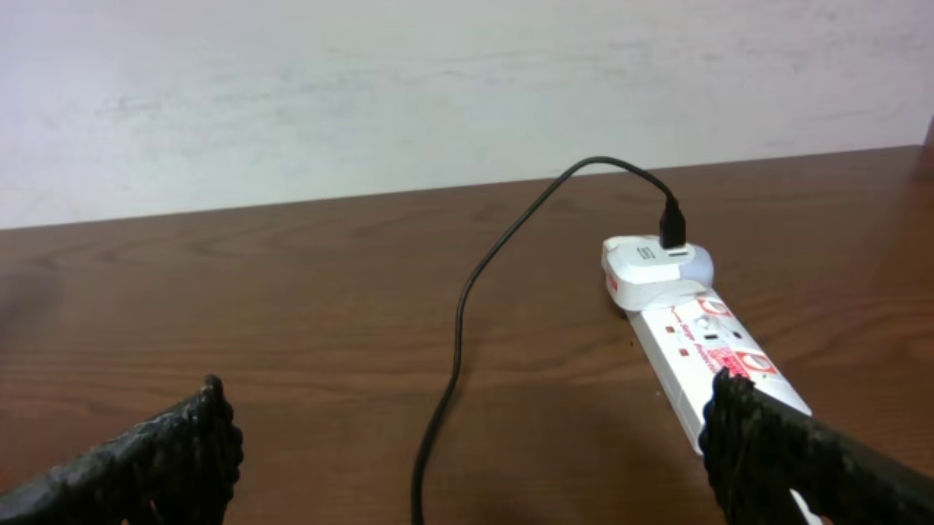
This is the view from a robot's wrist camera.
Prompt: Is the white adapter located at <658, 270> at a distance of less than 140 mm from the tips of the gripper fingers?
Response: Nope.

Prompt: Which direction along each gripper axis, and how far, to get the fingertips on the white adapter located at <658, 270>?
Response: Right: 135 mm, down: 71 mm, forward: 225 mm.

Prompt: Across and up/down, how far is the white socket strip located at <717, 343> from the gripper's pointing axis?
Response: Right: 162 mm, down: 103 mm.

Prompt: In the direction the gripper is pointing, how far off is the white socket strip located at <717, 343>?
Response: 182 mm.

